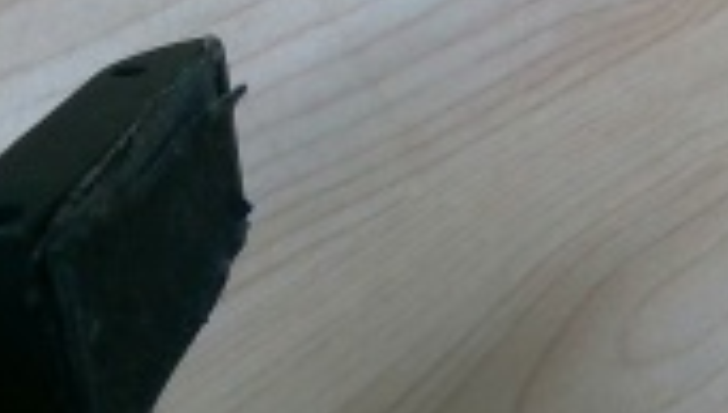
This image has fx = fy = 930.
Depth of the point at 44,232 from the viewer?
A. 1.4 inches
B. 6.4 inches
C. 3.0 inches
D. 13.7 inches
C
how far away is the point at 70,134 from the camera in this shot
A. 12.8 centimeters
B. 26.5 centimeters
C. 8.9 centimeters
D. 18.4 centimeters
C
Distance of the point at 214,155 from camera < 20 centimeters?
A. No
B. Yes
B
